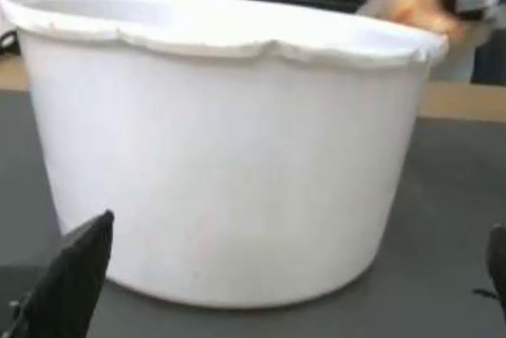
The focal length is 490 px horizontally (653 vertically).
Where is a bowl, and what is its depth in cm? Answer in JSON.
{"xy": [221, 149], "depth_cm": 19.0}
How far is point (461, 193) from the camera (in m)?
0.379
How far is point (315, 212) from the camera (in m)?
0.213
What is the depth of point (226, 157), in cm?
19.1
